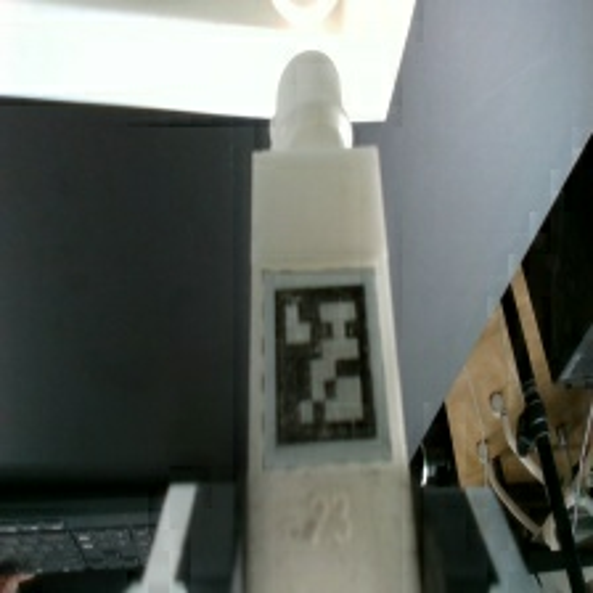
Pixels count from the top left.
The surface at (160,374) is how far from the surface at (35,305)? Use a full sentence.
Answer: The distance of the surface at (35,305) from the surface at (160,374) is about 95 millimeters.
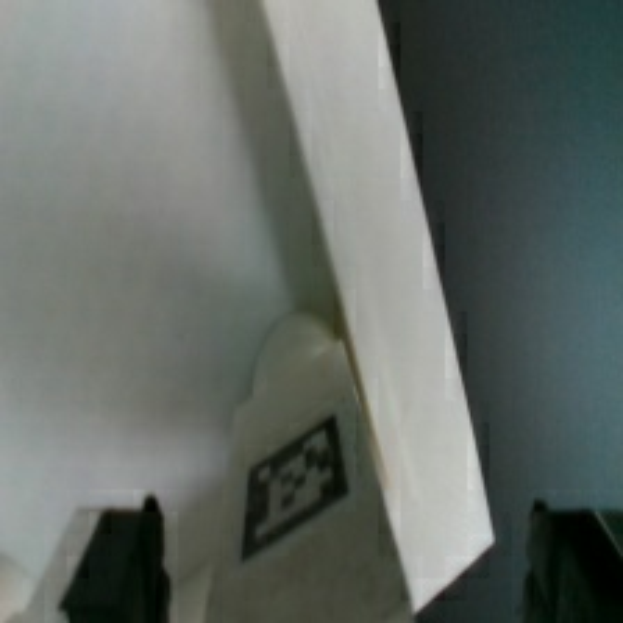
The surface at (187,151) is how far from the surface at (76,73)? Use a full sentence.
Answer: The distance of the surface at (76,73) from the surface at (187,151) is about 35 millimeters.
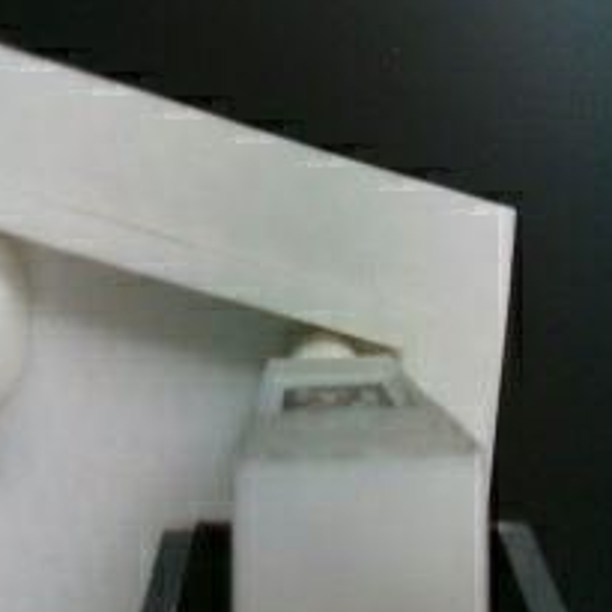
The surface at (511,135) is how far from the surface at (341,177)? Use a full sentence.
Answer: The distance of the surface at (341,177) from the surface at (511,135) is about 67 millimeters.
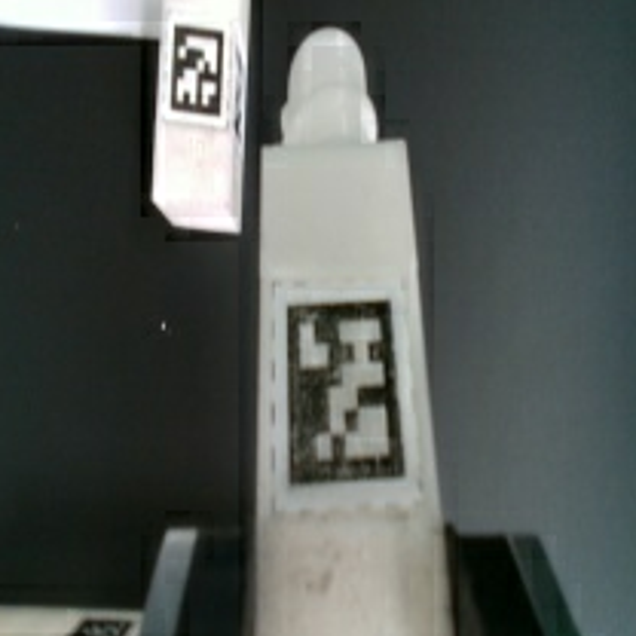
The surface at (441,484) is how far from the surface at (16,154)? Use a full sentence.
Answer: The distance of the surface at (16,154) from the surface at (441,484) is about 205 millimeters.
